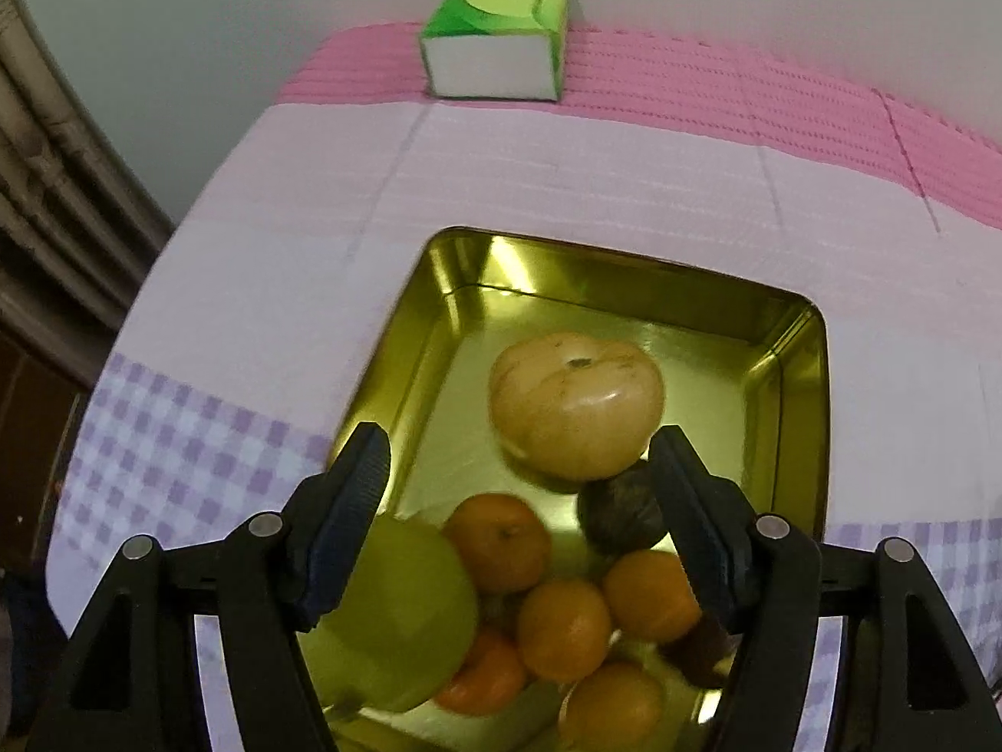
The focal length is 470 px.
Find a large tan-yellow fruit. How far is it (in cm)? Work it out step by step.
Pixel: (577, 405)
Endpoints: (488, 392), (659, 422)
Size in pixels = sqrt((659 - 488)^2 + (422 - 392)^2) = 174 px
Actual size: about 6.1 cm
Distance from the camera = focal length * actual size / size in pixels = 470 * 6.1 / 174 = 16.5 cm
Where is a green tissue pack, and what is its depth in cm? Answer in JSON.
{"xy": [496, 33], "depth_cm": 27.7}
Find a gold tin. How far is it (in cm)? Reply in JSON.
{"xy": [784, 340], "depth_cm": 19.7}
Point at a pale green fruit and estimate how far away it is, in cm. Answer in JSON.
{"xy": [400, 617], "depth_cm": 10.4}
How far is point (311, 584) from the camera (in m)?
0.064
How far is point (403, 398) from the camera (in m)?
0.204
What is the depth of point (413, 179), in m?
0.287
